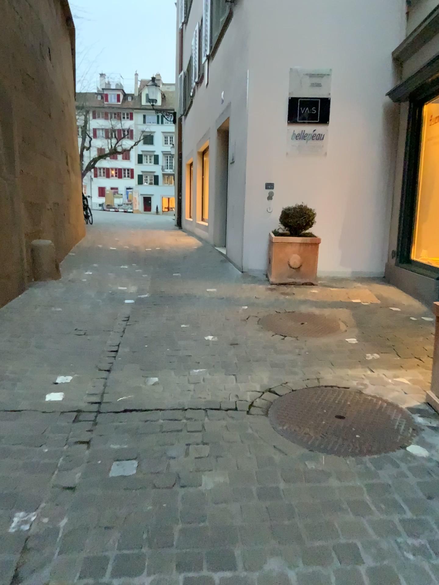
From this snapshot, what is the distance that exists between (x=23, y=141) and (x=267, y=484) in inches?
164

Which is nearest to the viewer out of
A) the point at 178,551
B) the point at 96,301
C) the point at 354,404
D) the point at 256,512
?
the point at 178,551

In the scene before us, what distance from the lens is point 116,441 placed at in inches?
89.9

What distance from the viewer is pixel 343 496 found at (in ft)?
6.13

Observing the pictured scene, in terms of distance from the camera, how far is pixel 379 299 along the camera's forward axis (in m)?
4.78

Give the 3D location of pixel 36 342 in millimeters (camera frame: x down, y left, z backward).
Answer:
(413, 1325, -3527)

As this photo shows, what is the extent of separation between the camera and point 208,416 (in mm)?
2527

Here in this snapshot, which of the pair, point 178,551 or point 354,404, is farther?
point 354,404

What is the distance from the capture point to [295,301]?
4738mm

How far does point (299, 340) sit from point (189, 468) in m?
1.80

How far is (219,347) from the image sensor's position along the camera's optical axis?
3.51 metres

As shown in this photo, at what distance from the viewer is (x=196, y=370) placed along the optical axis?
3094 millimetres

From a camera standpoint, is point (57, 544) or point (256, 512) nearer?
point (57, 544)

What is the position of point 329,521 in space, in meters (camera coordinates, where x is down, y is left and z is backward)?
(0.84, -0.40, -1.74)

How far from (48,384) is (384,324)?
8.70 feet

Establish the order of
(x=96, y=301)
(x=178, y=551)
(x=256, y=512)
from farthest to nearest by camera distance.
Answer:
(x=96, y=301)
(x=256, y=512)
(x=178, y=551)

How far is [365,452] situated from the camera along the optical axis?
2.17m

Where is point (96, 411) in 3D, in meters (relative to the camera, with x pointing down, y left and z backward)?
(0.66, 0.65, -2.56)

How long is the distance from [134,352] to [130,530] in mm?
1758

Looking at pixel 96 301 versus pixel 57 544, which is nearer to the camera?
pixel 57 544

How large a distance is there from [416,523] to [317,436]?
65cm

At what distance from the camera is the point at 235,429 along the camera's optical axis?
93.9 inches

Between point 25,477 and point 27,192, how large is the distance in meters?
3.58
